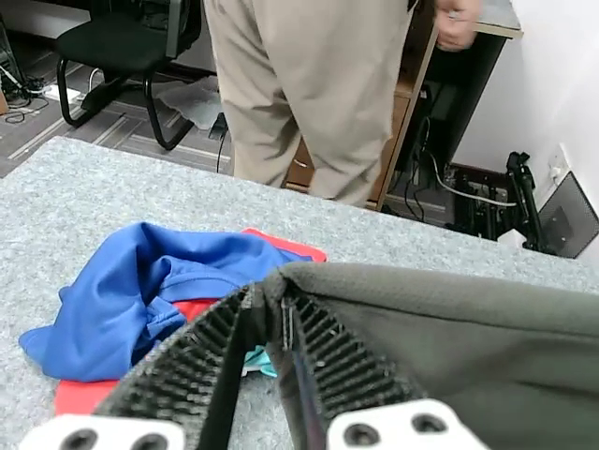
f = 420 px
measured depth of the surface at [238, 309] - 11.4 centimetres
the surface at [160, 367] range from camera - 9.0 centimetres
the surface at [160, 367] distance from the surface at [559, 40] - 143.2 centimetres
distance from camera to the surface at [77, 243] - 52.6 centimetres
estimated depth of the surface at [218, 238] - 44.3 centimetres
camera distance difference the surface at [132, 34] vs the surface at [559, 40] - 48.1 centimetres
depth to the surface at [460, 85] - 145.8 centimetres
